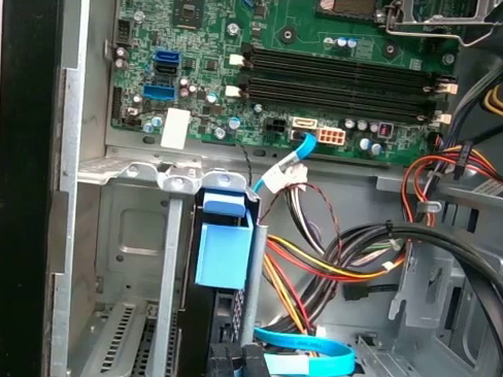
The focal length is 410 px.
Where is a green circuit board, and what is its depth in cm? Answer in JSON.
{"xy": [153, 23], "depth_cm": 28.4}
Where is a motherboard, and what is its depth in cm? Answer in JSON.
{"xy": [267, 50], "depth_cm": 28.4}
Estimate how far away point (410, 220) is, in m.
0.298
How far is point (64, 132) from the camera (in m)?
0.148
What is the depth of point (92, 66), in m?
0.245
